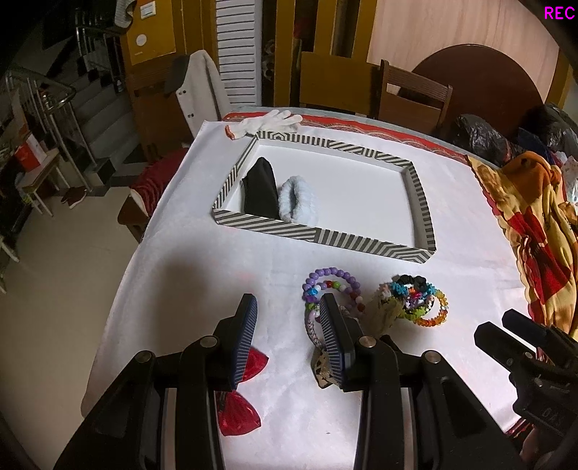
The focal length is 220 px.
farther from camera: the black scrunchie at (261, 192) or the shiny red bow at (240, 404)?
the black scrunchie
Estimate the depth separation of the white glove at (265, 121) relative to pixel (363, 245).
8.0 inches
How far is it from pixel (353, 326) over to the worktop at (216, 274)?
8.9 inches
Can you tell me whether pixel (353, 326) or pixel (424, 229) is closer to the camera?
pixel (353, 326)
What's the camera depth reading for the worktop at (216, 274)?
11.0 inches
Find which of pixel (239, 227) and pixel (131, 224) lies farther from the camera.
pixel (131, 224)
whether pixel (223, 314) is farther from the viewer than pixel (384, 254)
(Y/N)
N
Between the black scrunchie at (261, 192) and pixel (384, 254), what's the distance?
7.8 inches
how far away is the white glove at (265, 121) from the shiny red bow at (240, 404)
22.2 inches
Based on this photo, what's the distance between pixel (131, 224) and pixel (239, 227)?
28.7 inches
